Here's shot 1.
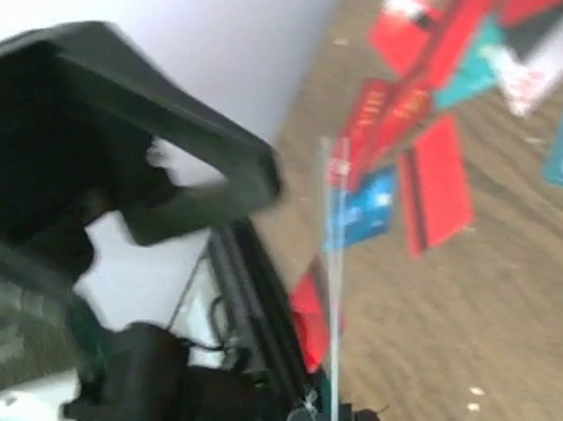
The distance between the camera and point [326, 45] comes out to 619 millimetres.
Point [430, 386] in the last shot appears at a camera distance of 346 millimetres.
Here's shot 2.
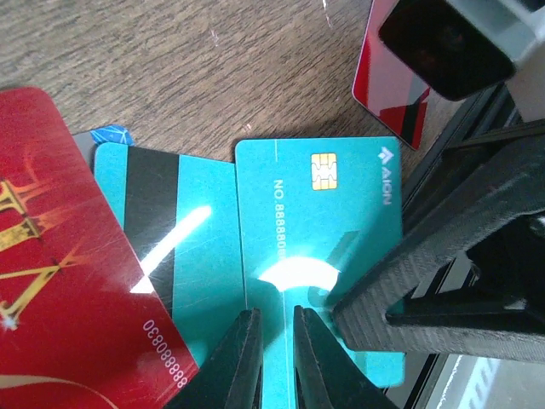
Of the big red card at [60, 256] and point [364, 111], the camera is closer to the big red card at [60, 256].
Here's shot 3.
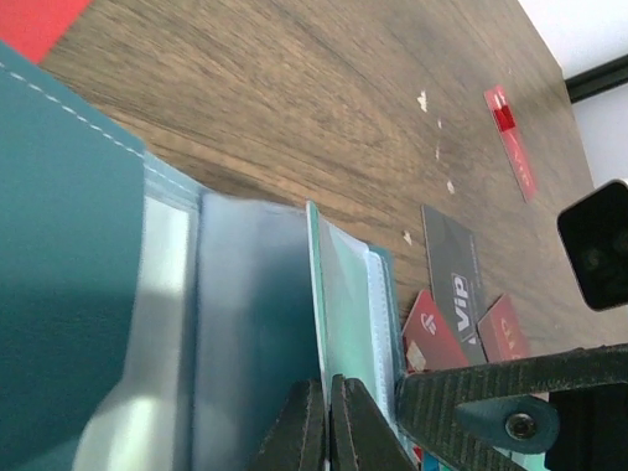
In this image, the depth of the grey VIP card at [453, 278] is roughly 215 millimetres.
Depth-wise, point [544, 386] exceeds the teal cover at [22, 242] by 62 millimetres.
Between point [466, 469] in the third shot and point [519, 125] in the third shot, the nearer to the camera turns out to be point [466, 469] in the third shot.
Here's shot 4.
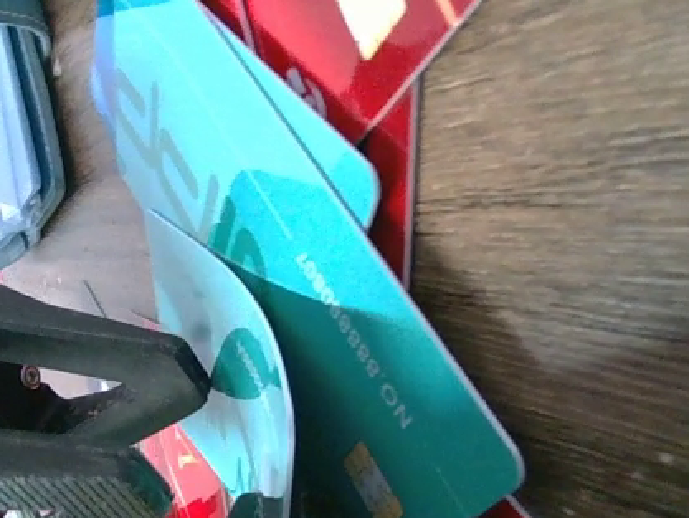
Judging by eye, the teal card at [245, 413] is 111 millimetres from the camera.
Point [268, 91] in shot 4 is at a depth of 88 millimetres.
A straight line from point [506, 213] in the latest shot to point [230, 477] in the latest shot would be 85 millimetres long.
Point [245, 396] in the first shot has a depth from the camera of 489 millimetres.
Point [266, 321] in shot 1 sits 553 millimetres from the camera.
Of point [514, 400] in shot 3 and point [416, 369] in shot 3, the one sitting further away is point [416, 369] in shot 3.
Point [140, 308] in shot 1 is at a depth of 816 millimetres.
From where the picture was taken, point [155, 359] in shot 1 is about 450 millimetres away.
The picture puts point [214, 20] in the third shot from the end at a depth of 89 millimetres.
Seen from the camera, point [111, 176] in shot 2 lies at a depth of 73 millimetres.
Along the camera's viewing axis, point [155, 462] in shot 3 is 85 millimetres out.
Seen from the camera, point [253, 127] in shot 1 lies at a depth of 738 millimetres.
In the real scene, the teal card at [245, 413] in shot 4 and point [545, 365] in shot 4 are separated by 62 millimetres, point to point.
